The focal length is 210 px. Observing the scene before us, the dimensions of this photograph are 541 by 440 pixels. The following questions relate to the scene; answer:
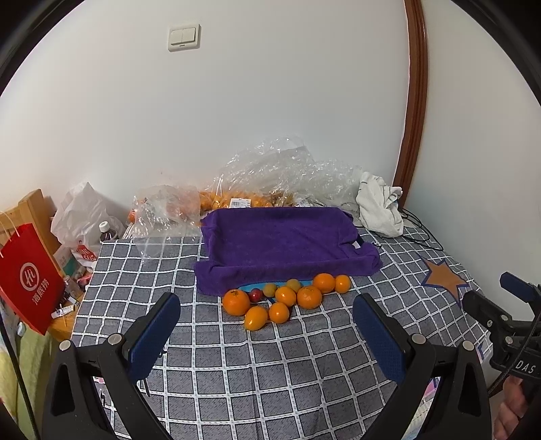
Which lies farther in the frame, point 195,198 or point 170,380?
point 195,198

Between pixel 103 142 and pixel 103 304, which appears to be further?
pixel 103 142

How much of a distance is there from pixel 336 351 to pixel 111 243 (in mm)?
511

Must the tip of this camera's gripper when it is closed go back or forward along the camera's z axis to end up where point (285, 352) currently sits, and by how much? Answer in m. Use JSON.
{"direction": "forward", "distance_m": 0.130}

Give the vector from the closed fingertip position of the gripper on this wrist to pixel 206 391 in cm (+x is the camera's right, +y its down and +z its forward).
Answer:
(-7.8, 16.8, 7.2)

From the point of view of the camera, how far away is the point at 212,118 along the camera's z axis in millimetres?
507

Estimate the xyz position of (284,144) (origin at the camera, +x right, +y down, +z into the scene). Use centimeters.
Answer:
(5.3, -27.2, 58.9)

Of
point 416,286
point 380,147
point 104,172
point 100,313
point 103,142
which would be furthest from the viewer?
point 380,147

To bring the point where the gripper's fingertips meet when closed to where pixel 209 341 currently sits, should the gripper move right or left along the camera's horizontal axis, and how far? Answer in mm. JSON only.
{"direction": "left", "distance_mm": 83}

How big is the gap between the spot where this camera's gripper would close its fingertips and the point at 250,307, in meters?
0.215

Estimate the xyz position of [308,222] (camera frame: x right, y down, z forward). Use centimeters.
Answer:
(10.9, -3.0, 53.2)

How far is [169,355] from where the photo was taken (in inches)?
9.26

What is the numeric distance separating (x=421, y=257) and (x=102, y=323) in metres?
0.722

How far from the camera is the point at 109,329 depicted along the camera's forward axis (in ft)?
0.789

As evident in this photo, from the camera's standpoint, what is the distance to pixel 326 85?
19.57 inches

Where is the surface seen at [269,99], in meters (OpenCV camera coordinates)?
(0.010, -0.385, 0.504)

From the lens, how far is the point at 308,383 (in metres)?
0.221

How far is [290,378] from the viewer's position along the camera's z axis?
227 millimetres

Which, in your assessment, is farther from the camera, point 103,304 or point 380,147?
point 380,147

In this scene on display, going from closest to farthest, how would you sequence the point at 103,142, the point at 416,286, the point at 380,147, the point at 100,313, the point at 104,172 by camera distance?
the point at 100,313, the point at 416,286, the point at 103,142, the point at 104,172, the point at 380,147

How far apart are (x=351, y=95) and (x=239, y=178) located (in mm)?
458

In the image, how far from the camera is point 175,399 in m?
0.186

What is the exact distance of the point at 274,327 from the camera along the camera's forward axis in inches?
11.65

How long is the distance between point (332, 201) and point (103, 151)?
2.469 feet

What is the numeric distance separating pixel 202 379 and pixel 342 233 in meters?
0.433

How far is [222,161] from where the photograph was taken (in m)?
0.585

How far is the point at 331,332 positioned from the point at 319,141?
551 mm
